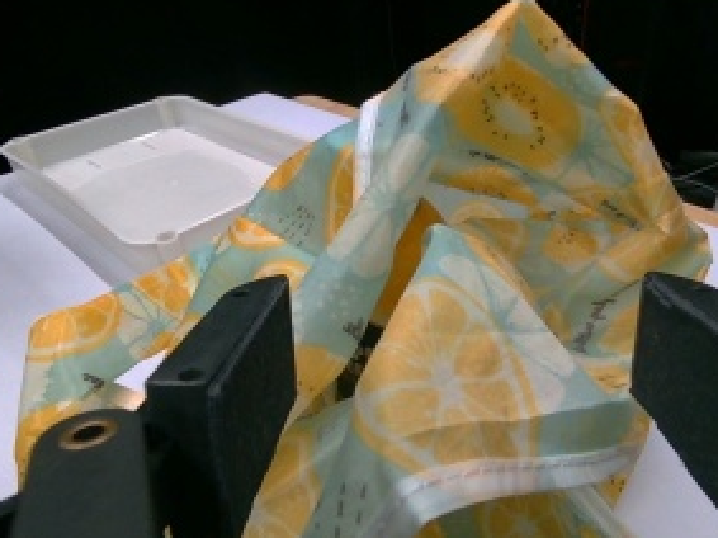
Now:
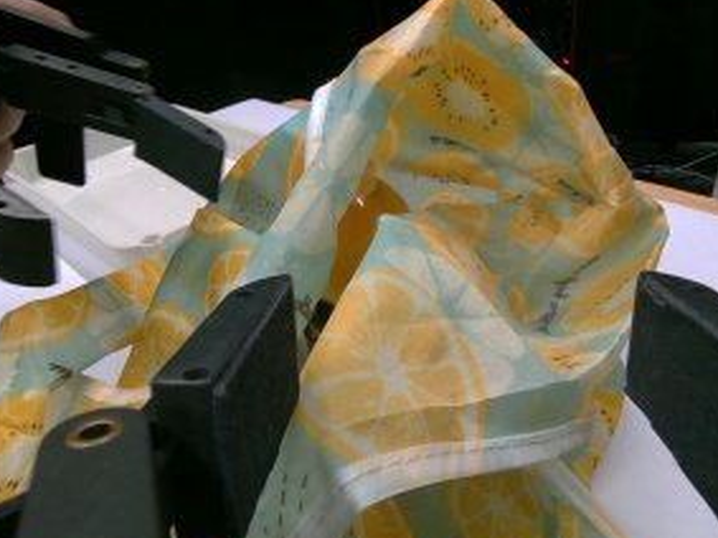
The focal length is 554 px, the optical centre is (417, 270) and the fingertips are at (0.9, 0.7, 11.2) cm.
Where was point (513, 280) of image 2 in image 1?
[551, 297]
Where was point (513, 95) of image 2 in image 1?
[565, 114]
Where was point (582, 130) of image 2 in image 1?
[637, 154]
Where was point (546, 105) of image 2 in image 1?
[599, 126]
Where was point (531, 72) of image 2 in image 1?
[588, 93]
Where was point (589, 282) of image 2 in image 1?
[628, 305]
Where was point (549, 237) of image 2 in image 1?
[587, 256]
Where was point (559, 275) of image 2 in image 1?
[598, 296]
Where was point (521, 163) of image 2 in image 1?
[564, 182]
